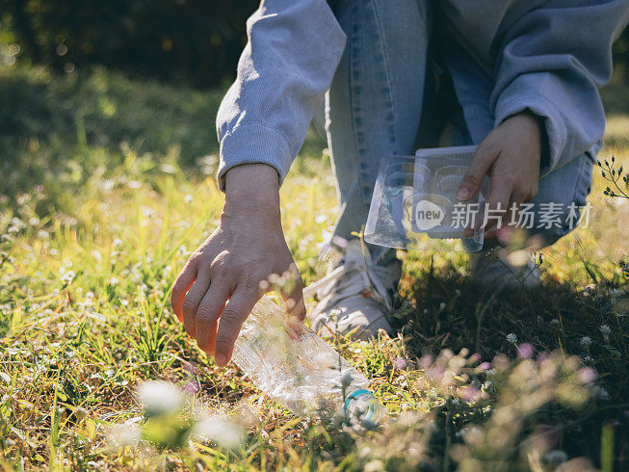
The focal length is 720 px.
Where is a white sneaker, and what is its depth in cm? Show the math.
Position in the image: (355, 294)
Endpoints: (321, 334), (393, 249)
Size in the image = sqrt((393 - 321)^2 + (334 - 249)^2) = 111 px
Physical size: about 11.9 cm
Distance = focal length * physical size / size in the image = 720 * 11.9 / 111 = 77.2 cm
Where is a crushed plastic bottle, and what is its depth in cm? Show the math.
Position in the image: (301, 367)
Endpoints: (242, 328), (379, 421)
Size in the image = sqrt((379 - 242)^2 + (421 - 328)^2) = 166 px
Physical size: about 15.1 cm
Distance = focal length * physical size / size in the image = 720 * 15.1 / 166 = 65.5 cm
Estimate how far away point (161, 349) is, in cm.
73.8
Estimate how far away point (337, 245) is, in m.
0.818
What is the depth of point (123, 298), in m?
0.809
